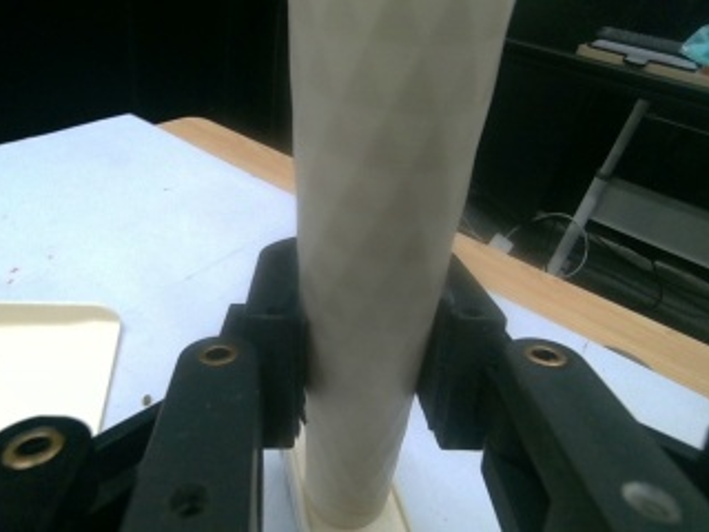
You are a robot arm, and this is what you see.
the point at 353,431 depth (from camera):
93 mm
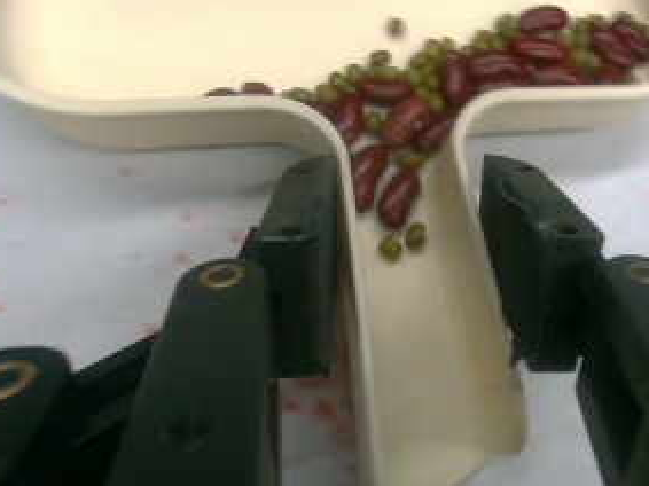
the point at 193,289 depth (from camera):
65 mm
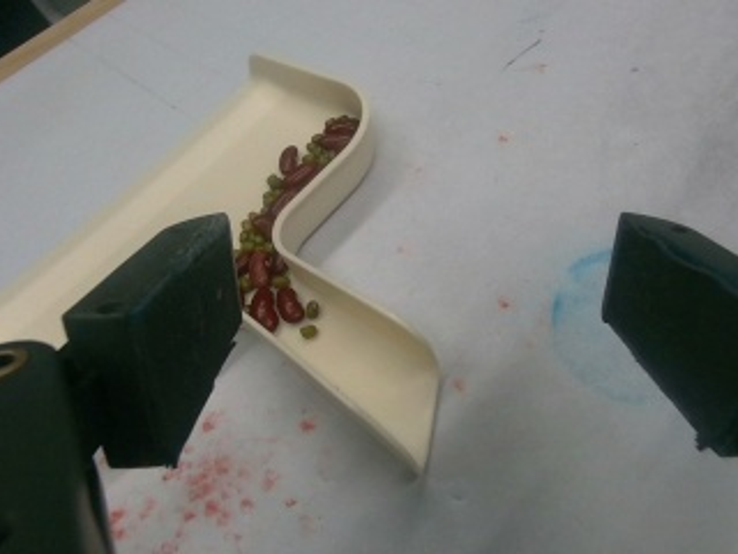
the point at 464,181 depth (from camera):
181 mm
